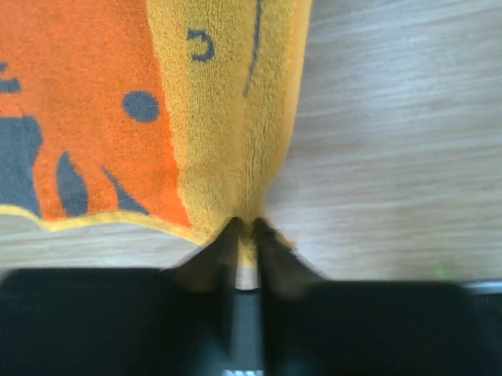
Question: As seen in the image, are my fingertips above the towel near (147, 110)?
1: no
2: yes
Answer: 1: no

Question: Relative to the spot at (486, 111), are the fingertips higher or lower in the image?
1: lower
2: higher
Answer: 1: lower

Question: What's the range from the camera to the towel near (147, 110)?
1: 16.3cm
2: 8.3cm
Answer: 1: 16.3cm

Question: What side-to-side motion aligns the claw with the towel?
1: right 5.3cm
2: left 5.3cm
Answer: 2: left 5.3cm

